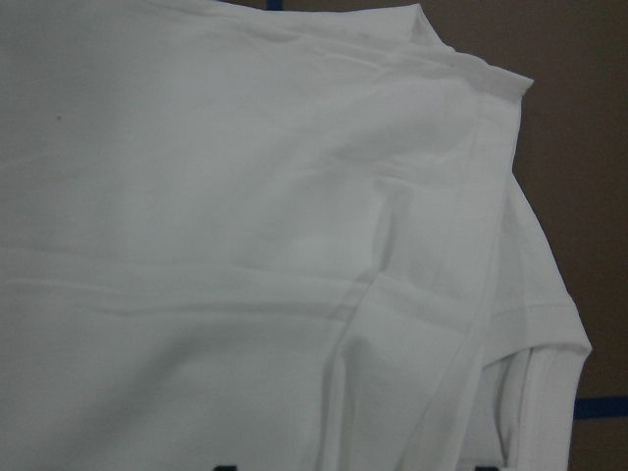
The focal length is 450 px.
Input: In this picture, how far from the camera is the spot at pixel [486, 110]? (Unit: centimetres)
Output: 27.7
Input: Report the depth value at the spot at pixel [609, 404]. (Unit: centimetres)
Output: 22.8
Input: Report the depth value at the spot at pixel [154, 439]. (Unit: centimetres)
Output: 18.9
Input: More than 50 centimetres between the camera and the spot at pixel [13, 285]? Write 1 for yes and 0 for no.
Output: 0
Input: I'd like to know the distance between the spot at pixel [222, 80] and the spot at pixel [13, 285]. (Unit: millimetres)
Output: 148
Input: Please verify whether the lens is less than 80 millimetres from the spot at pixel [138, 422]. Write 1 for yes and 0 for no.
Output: 0
